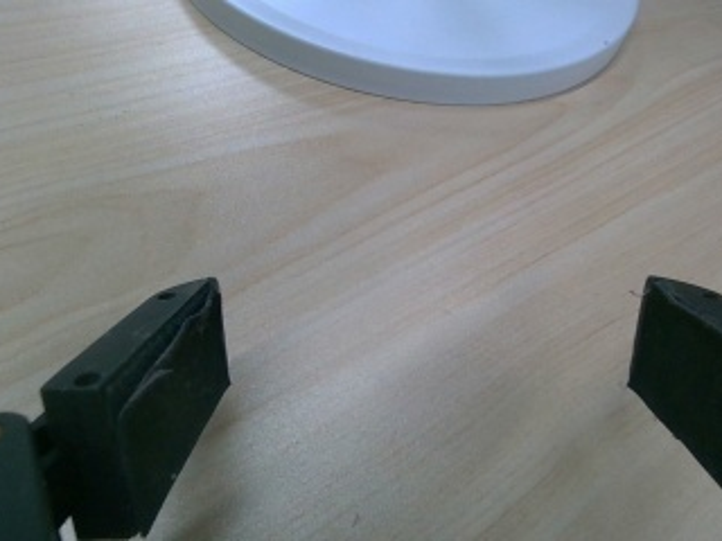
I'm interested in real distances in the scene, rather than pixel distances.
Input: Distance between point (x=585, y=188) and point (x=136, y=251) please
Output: 136 mm
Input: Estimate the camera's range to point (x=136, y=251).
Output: 125 mm
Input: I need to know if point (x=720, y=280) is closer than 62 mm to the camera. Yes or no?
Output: no
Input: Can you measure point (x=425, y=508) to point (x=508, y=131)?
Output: 124 mm
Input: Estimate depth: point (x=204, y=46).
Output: 171 mm
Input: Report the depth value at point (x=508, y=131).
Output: 168 mm
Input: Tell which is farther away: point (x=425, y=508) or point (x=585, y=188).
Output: point (x=585, y=188)
